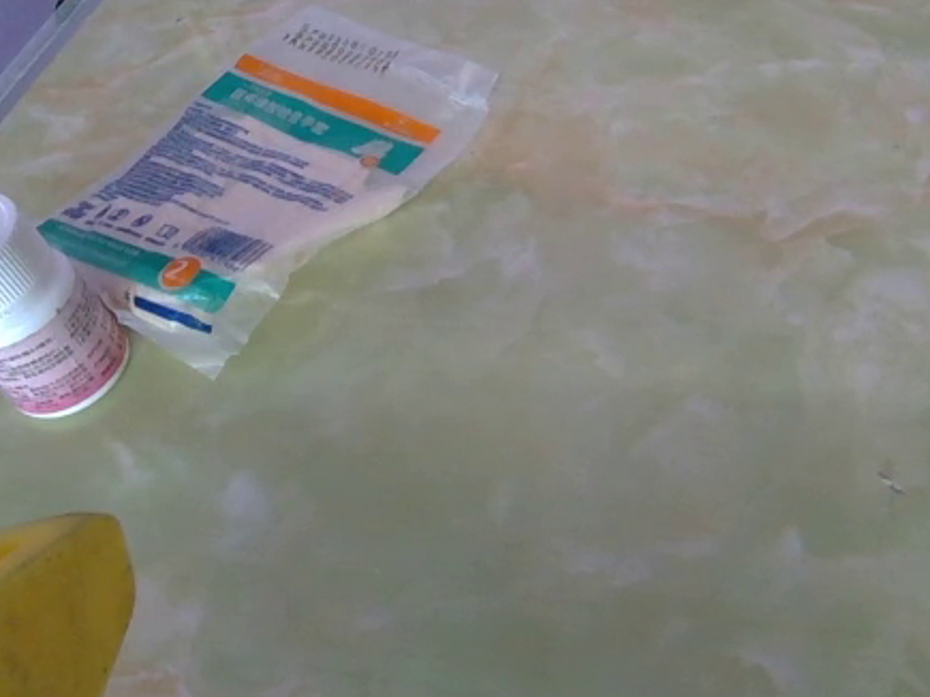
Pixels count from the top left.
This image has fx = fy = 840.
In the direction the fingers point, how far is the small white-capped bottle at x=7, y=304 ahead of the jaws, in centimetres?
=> ~7 centimetres
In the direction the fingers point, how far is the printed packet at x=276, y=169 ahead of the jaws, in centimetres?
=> ~15 centimetres
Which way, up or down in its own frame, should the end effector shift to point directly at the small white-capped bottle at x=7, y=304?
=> down
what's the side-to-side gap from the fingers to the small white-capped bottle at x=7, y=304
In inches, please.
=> left 4 inches
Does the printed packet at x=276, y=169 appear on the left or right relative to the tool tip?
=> left
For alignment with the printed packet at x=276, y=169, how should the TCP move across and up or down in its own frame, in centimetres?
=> left 8 centimetres / down 3 centimetres
